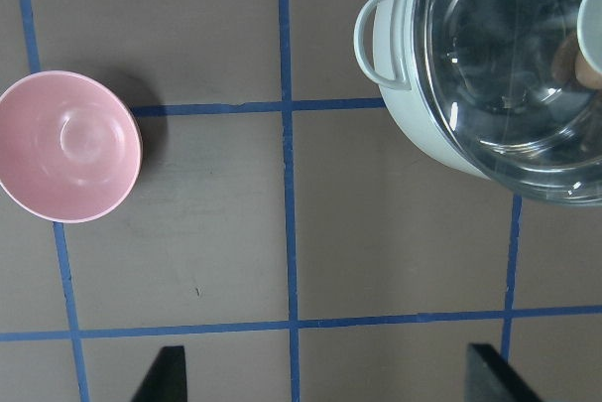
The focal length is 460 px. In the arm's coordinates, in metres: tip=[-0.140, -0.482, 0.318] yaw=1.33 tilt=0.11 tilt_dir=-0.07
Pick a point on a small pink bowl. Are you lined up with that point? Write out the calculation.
Small pink bowl: pixel (63, 145)
Spot straight below the gripper: (293, 182)
Offset right in the image ≈ -0.224 m
Offset up in the image ≈ 0.042 m
Image right, in the arm's axes = (cos(yaw), sin(yaw)) = (cos(1.33), sin(1.33)) = (0.238, 0.971)
Image up, in the arm's axes = (-sin(yaw), cos(yaw)) = (-0.971, 0.238)
Move = offset right × image right + offset up × image up = -0.224 × (0.238, 0.971) + 0.042 × (-0.971, 0.238) = (-0.094, -0.208) m
New position = tip + move = (-0.140, -0.482) + (-0.094, -0.208) = (-0.234, -0.690) m
Distance to move = √((-0.094)² + (-0.208)²) = 0.228 m
Lined up (within 0.02 m)? 0.228 ≥ 0.02, so no
